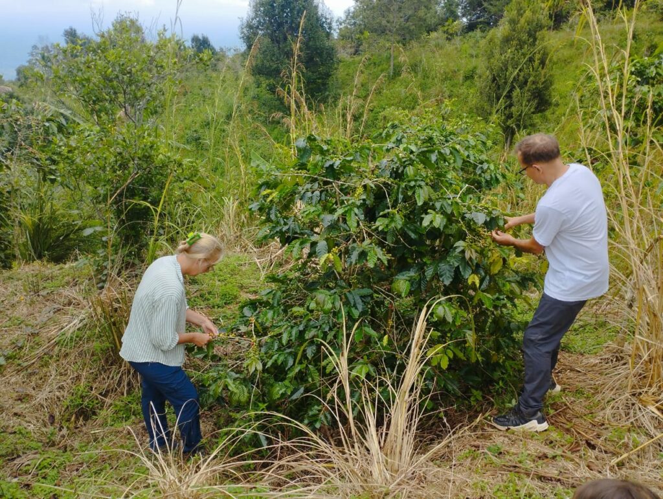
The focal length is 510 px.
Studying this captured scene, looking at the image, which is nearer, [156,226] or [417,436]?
[417,436]

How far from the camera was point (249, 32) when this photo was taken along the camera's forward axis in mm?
13242

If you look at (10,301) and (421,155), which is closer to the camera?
(421,155)

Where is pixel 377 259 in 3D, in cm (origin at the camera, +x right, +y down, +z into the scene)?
(26, 6, 290)

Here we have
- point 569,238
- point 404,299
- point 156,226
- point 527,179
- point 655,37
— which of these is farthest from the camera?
point 655,37

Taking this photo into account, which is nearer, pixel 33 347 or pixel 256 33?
pixel 33 347

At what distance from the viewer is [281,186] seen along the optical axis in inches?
114

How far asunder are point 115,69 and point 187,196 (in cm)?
132

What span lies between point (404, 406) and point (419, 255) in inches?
35.7

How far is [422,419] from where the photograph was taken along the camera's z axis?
321 centimetres

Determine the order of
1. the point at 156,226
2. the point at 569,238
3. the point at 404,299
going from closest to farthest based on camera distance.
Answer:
the point at 569,238
the point at 404,299
the point at 156,226

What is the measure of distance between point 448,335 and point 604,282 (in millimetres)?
866

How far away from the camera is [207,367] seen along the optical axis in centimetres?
371

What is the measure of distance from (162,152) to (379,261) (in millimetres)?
2289

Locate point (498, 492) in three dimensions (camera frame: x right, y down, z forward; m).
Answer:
(0.77, 1.12, 2.34)

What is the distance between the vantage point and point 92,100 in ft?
15.2

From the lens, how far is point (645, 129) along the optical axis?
3.99 m

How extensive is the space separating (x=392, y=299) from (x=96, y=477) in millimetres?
1979

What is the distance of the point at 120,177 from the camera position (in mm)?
4234

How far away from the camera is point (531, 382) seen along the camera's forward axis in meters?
2.83

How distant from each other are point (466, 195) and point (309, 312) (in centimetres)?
117

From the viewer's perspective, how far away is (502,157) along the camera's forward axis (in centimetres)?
644

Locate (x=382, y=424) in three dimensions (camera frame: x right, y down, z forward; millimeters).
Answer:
(312, 1073, 3113)
